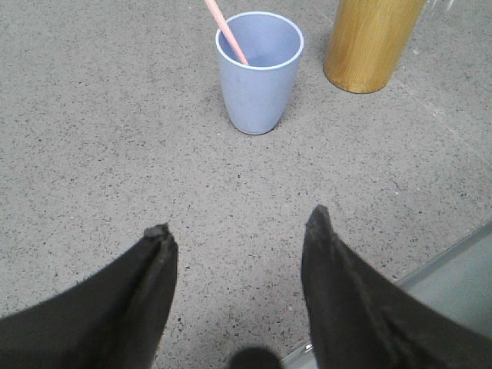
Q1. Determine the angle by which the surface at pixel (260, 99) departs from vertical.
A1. 8 degrees

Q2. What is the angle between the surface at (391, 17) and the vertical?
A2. 1 degree

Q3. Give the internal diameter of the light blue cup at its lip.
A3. 72 millimeters

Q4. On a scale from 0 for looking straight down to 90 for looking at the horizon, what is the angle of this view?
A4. 32 degrees

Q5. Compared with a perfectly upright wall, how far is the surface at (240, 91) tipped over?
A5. 7 degrees

